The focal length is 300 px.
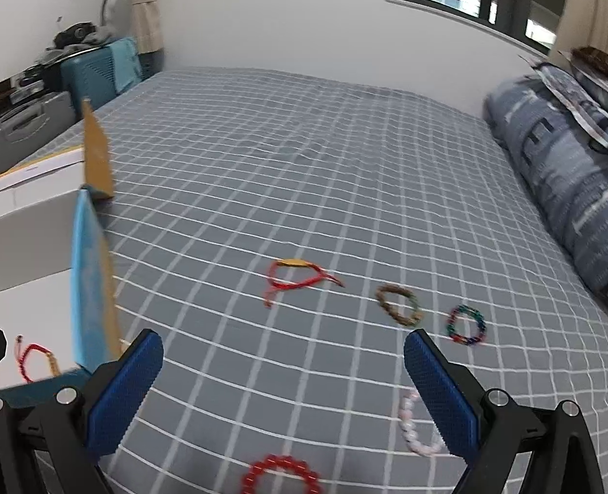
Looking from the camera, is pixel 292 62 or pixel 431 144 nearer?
pixel 431 144

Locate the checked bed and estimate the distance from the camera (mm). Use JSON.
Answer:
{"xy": [303, 153], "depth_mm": 670}

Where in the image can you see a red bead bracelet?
[281,493]

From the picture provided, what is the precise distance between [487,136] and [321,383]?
40.48 inches

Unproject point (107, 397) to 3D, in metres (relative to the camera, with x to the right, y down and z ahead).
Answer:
(-0.054, 0.042, 0.062)

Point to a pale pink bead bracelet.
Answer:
(409, 425)

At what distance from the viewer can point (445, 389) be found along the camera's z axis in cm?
7.8

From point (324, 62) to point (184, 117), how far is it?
0.588 m

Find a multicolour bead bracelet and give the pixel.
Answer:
[466,325]

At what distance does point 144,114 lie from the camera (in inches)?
31.40

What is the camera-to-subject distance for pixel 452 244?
0.477m

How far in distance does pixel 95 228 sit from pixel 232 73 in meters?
0.988

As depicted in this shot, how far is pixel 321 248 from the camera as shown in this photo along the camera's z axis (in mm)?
430

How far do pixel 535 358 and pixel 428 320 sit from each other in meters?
0.181

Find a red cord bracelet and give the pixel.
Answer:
[296, 277]

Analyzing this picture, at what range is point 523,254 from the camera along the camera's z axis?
18.84 inches

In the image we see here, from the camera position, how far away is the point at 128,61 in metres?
0.915

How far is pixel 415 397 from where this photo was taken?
26.7 centimetres

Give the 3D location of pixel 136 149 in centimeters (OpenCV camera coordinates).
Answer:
(-40.8, -24.2, 62.9)

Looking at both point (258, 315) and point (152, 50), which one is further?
point (152, 50)

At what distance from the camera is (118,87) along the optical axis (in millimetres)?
928

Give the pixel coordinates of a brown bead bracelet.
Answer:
[398, 306]

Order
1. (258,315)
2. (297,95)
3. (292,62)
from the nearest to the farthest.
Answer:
(258,315) < (297,95) < (292,62)
